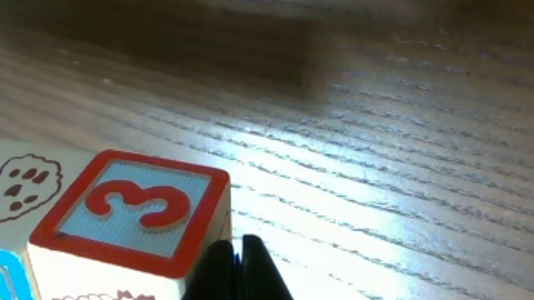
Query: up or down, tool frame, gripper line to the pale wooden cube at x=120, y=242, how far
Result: 0.01 meters up.
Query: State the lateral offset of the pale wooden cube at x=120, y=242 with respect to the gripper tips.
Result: 0.02 meters left.
